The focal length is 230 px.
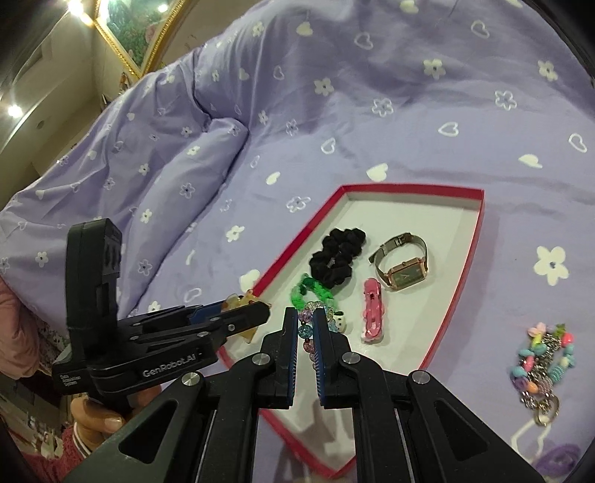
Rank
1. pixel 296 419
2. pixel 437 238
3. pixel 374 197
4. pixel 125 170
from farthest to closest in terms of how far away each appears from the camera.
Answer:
pixel 125 170 > pixel 374 197 > pixel 437 238 > pixel 296 419

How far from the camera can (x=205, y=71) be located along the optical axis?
539mm

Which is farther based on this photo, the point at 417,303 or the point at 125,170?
the point at 125,170

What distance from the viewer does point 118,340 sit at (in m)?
0.105

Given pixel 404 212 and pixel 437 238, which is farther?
pixel 404 212

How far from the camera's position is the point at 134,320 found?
0.156m

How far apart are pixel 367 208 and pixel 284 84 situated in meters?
0.402

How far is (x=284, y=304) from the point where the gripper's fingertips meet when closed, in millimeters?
143

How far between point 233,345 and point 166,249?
0.434m

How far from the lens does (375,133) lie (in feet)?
1.167

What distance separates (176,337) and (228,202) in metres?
0.471

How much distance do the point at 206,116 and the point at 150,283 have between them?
0.635 meters

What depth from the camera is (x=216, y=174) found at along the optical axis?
62.4 centimetres

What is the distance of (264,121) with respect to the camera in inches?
22.56

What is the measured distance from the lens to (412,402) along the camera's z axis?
54 millimetres

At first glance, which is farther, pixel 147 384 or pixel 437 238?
pixel 437 238

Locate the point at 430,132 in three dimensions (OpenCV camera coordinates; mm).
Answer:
(203, -194, 283)

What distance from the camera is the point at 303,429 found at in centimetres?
15.1

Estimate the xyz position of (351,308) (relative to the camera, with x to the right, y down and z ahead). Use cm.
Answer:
(4.7, 5.3, 21.6)

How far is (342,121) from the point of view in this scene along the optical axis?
402 millimetres

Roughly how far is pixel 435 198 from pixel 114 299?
0.320 metres

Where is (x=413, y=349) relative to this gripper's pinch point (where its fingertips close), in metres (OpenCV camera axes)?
(0.086, 0.038, 0.025)

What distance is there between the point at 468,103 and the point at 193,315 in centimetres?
49.4

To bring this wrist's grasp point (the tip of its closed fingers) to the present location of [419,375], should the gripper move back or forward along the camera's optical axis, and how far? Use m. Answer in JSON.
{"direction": "back", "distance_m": 0.066}

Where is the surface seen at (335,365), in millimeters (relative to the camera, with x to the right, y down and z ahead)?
(12, 40, 75)

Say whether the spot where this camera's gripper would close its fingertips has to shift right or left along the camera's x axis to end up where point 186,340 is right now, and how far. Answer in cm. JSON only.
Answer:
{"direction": "left", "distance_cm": 6.7}

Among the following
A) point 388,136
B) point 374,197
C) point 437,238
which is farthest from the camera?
point 388,136
